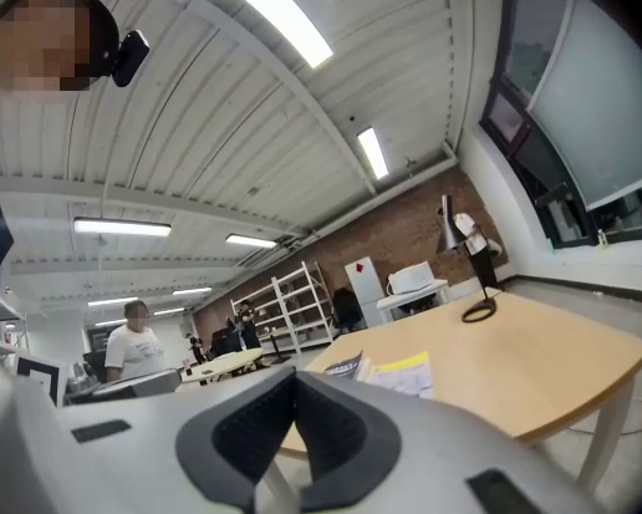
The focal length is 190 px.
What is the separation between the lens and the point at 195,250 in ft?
11.31

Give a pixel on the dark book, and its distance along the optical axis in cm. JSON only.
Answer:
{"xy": [348, 365], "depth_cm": 56.1}

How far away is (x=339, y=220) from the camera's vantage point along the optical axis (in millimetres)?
4123

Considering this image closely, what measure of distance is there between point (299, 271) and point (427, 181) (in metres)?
3.45

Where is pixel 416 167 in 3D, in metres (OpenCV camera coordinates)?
(2.059, -1.923, 3.719)

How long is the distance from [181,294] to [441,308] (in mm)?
5757

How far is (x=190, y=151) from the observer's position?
1558mm

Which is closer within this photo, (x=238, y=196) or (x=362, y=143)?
(x=362, y=143)

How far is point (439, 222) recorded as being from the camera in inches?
140.92

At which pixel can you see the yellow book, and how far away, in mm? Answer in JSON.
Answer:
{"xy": [402, 372], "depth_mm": 482}

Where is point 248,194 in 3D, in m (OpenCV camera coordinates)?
(-1.094, -0.979, 2.681)

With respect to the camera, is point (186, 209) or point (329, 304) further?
point (329, 304)

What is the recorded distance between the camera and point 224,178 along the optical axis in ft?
7.08

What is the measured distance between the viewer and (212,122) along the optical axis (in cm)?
140.7

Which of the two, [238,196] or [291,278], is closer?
[238,196]

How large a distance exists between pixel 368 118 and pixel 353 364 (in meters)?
2.73

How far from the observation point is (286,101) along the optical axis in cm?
157.0

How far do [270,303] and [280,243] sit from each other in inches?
62.30

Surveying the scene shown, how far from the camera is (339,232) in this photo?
453.9cm
